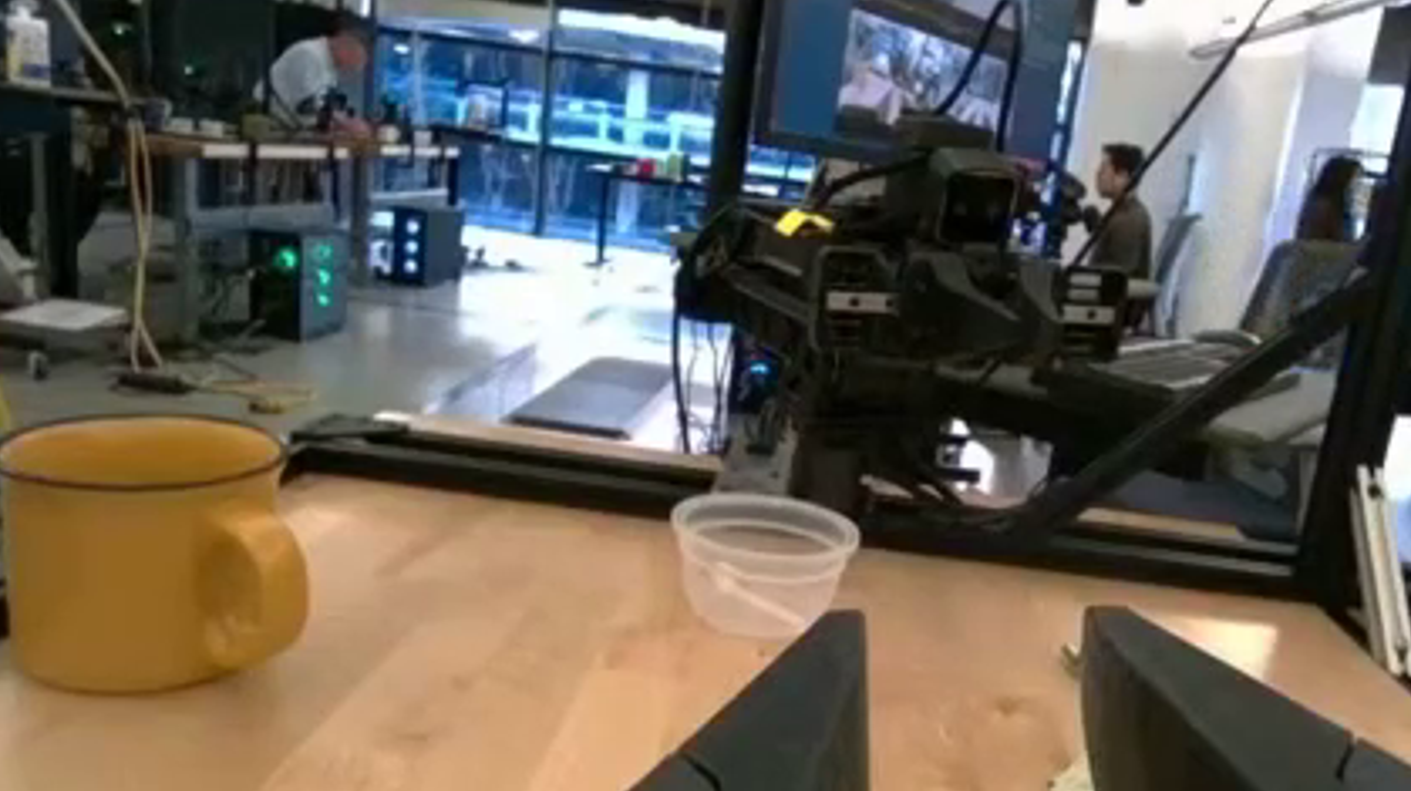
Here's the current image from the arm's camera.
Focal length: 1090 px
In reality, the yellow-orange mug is 11.4 centimetres wide.
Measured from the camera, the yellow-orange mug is 43.1 centimetres away.
